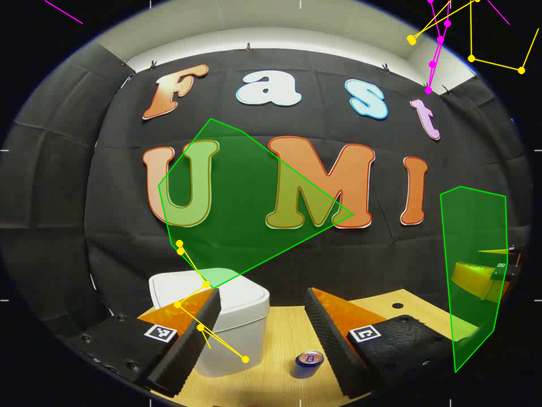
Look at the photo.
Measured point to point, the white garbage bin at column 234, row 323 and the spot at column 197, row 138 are 61.5 cm apart.
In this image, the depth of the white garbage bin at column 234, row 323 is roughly 22.9 cm.
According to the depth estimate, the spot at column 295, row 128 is 55.1 cm from the camera.
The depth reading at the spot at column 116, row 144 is 53.3 cm.
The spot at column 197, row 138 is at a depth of 56.0 cm.
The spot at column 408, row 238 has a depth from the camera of 56.3 cm.
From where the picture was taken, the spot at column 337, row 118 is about 56.3 cm away.
